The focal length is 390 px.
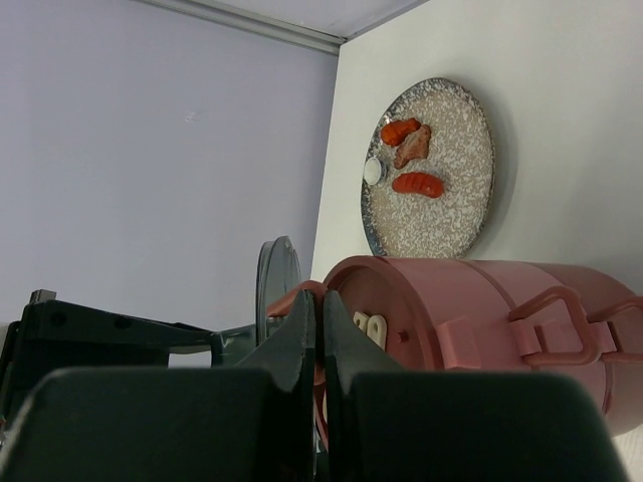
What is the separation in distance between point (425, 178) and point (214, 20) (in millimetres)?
516

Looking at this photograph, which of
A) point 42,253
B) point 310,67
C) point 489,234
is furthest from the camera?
point 310,67

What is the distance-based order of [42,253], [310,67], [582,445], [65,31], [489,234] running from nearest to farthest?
[582,445] → [489,234] → [65,31] → [42,253] → [310,67]

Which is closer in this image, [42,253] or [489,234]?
[489,234]

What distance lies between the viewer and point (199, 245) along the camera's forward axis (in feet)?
2.659

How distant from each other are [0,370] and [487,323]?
254 mm

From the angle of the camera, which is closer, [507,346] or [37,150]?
[507,346]

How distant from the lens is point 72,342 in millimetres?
211

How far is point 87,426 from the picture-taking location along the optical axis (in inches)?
1.22

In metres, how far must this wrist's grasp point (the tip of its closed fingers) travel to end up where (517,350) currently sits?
0.125

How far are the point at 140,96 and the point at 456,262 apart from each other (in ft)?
2.208

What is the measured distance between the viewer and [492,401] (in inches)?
1.27

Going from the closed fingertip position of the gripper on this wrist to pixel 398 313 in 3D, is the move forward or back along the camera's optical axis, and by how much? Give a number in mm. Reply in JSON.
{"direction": "forward", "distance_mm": 72}

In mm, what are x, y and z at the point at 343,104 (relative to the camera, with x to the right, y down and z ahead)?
(35, -278, 776)

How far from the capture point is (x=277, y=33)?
2.511 ft

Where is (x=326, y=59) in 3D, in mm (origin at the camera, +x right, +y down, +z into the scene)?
(1, -393, 829)

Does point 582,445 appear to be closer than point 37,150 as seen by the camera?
Yes

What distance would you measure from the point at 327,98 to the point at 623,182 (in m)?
0.639

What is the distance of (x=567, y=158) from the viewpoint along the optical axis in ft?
1.199

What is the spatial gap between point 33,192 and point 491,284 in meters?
0.753

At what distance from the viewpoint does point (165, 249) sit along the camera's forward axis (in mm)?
784

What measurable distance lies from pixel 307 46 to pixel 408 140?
1.268ft

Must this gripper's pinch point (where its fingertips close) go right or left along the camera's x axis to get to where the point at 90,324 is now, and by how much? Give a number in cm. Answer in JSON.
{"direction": "left", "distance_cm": 12.9}

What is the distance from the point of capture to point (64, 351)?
0.210 m

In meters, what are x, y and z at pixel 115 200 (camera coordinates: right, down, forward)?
(-0.391, -0.084, 0.726)

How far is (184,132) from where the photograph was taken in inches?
29.47

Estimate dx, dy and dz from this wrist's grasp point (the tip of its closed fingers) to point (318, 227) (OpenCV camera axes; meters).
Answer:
(-0.012, -0.058, 0.702)
